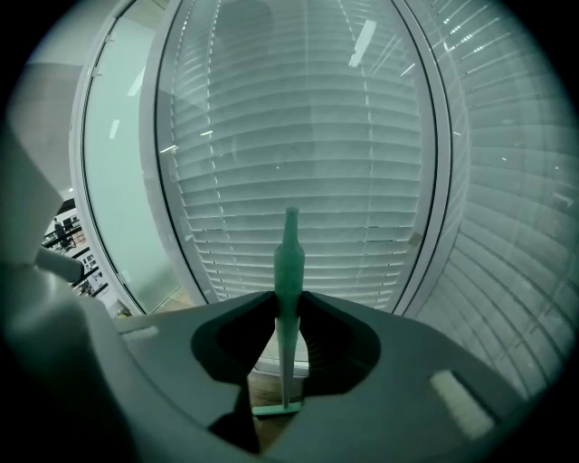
Question: is the broom located at <290, 263> behind the surface at <348, 290> depth-wise
Answer: No

Question: is the surface at <278, 300> behind the surface at <195, 126> depth-wise
Answer: No

Question: is the surface at <346, 191> behind the surface at <308, 244> depth-wise
Answer: No

Question: Distance from camera to the surface at <177, 193>: does it exceed 5 in?
Answer: Yes

